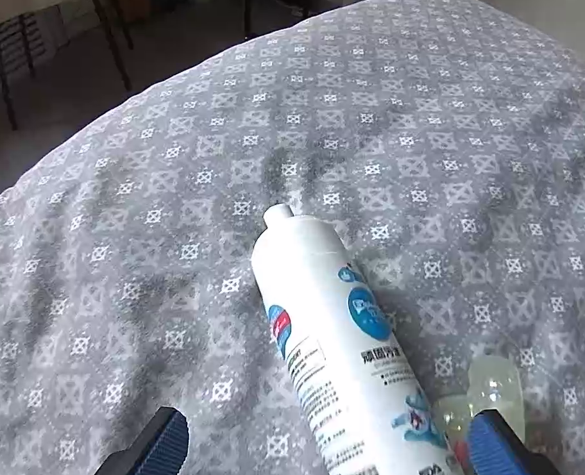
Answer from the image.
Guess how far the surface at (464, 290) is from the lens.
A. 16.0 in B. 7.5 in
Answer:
B
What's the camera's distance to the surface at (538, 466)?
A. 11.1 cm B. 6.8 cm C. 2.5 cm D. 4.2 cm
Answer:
B
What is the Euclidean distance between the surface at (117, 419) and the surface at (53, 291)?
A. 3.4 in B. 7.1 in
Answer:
A
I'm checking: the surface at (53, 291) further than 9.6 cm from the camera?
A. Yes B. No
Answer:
A
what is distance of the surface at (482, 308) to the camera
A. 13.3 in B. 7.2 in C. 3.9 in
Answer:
B
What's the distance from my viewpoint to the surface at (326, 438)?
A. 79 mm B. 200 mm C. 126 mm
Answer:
C
